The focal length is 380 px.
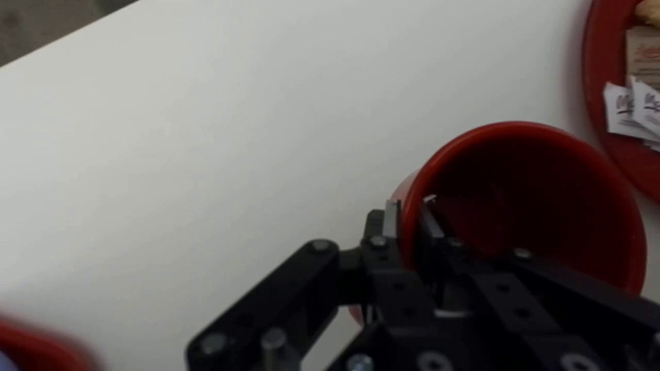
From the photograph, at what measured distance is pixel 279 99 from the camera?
0.303 meters

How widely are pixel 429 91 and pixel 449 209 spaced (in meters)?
0.106

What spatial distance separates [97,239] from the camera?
0.303 metres

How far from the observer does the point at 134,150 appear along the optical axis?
302 millimetres

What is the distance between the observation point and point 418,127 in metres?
0.307

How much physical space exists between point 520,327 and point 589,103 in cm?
27.5

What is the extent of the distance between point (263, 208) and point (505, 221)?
0.585 ft

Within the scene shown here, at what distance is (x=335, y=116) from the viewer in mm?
305

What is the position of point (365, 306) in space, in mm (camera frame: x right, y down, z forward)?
(11, 39, 124)

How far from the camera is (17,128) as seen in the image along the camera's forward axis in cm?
29.9

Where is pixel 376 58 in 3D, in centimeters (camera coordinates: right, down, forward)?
(3.7, -10.3, 30.4)

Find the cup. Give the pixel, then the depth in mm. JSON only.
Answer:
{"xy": [546, 206], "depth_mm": 204}

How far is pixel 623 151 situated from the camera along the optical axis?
0.293m

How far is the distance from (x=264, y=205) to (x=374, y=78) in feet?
0.444

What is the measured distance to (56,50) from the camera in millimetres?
298
